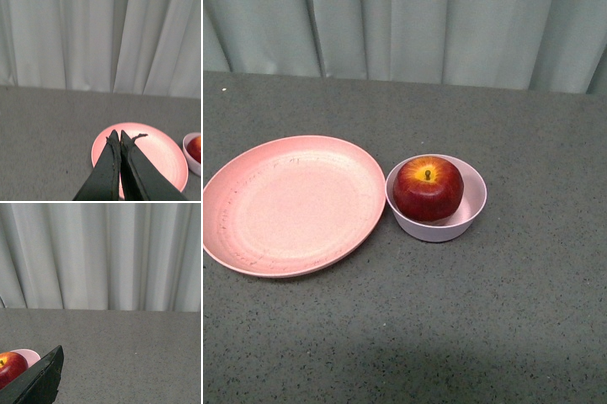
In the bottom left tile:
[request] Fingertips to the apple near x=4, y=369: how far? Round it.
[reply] approx. 35 centimeters
